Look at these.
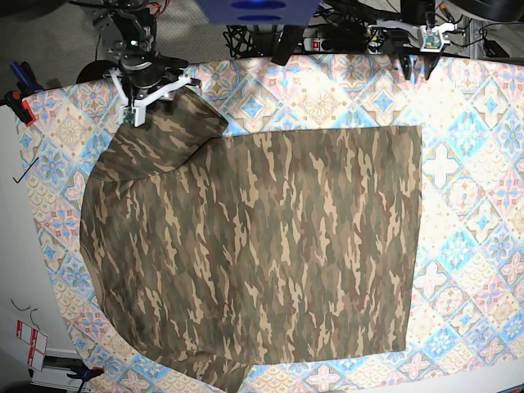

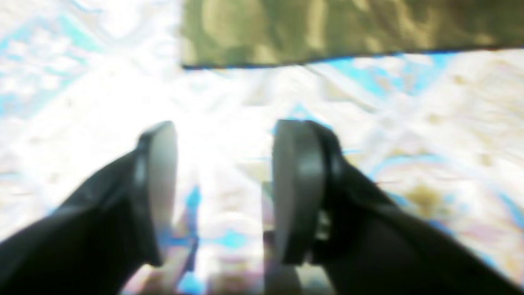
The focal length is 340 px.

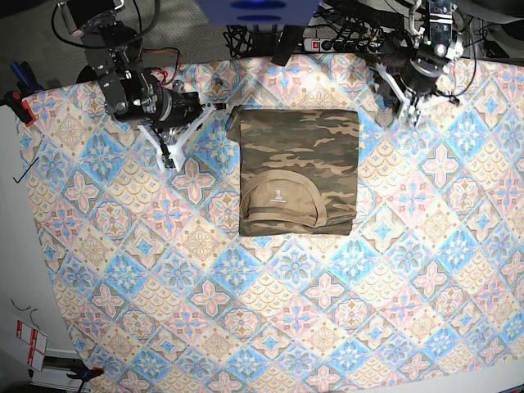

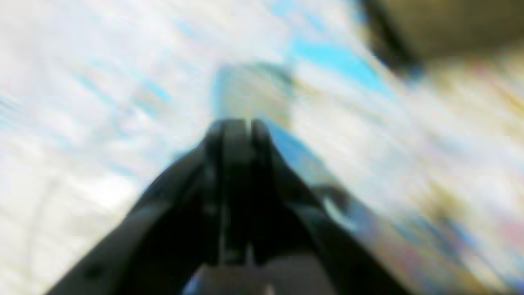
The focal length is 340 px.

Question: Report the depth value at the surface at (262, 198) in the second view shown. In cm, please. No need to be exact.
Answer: 19

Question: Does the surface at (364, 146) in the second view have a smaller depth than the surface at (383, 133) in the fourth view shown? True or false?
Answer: False

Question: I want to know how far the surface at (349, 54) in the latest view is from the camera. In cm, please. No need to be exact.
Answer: 16

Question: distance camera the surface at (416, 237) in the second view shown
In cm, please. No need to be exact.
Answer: 7

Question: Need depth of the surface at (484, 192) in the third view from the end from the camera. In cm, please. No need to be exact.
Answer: 18

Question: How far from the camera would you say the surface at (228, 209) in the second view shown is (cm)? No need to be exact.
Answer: 18

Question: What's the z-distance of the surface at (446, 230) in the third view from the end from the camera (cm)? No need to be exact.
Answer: 18

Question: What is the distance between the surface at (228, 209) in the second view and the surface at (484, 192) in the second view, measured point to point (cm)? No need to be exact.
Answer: 13

